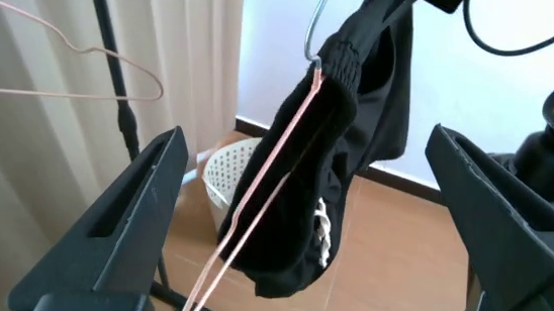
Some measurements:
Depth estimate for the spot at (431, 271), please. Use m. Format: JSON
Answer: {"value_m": 1.325}
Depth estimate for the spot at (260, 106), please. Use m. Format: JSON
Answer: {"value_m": 1.791}
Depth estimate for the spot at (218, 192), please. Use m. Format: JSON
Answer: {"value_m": 1.169}
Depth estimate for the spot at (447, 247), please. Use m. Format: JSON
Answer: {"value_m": 1.421}
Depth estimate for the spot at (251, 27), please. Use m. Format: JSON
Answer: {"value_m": 1.561}
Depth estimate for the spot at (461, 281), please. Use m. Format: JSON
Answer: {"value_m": 1.303}
